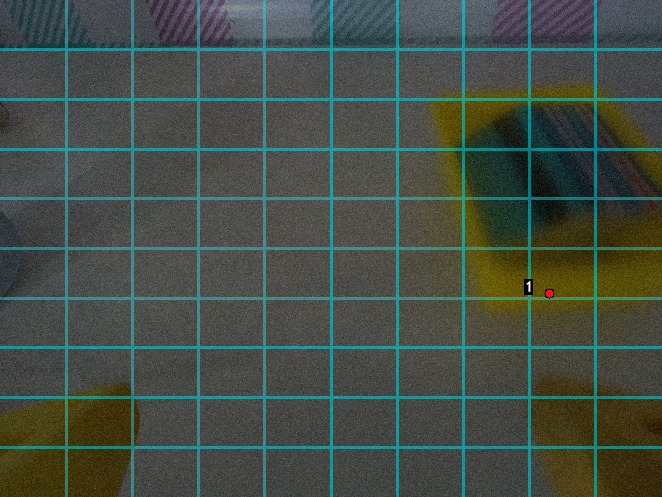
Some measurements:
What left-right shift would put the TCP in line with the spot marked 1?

right 9.4 cm

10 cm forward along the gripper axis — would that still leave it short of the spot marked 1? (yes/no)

no

